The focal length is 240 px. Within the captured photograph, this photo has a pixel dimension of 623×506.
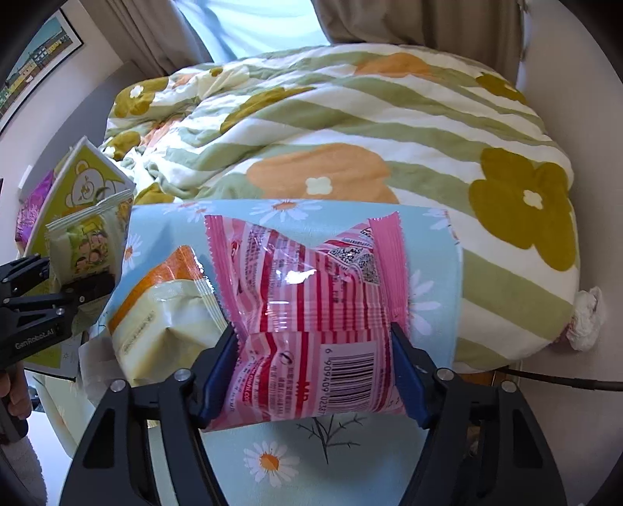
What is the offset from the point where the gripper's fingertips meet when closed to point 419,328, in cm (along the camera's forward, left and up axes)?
(0.5, -6.6, -0.3)

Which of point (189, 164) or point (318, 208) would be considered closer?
point (318, 208)

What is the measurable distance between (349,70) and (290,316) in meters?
0.789

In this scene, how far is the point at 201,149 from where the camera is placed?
1.762 ft

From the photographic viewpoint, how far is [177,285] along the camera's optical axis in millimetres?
138

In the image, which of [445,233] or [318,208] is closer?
[445,233]

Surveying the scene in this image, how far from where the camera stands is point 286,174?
427mm

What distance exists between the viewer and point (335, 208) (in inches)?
7.60

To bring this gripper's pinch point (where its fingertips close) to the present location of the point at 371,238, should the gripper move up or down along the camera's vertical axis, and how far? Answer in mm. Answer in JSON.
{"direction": "up", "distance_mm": 51}

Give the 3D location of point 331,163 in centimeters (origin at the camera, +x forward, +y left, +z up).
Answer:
(42.8, -3.7, 19.5)

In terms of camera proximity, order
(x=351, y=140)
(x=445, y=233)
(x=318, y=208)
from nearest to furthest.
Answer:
(x=445, y=233) < (x=318, y=208) < (x=351, y=140)

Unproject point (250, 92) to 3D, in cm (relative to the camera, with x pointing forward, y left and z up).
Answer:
(64.2, 21.3, 59.2)

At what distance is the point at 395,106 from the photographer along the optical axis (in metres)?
0.461

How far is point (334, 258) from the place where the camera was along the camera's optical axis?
0.375 ft

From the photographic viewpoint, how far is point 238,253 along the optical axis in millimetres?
106

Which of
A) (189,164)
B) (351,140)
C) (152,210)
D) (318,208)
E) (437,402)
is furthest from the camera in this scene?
(189,164)

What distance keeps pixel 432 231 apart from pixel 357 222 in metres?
0.059

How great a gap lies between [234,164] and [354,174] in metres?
0.277

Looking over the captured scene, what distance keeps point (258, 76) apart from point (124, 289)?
0.857 metres

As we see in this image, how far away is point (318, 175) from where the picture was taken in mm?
418

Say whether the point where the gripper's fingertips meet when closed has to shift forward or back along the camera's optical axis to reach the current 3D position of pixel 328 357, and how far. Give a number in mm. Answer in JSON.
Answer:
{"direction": "back", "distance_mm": 36}

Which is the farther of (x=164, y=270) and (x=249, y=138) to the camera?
(x=249, y=138)

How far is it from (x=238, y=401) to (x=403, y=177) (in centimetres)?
42.0

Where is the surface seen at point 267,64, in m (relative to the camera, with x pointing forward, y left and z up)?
(0.663, 0.173, 0.775)

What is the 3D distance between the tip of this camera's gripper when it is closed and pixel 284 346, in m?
0.039

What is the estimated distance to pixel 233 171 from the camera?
1.516 ft

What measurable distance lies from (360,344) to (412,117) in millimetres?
553
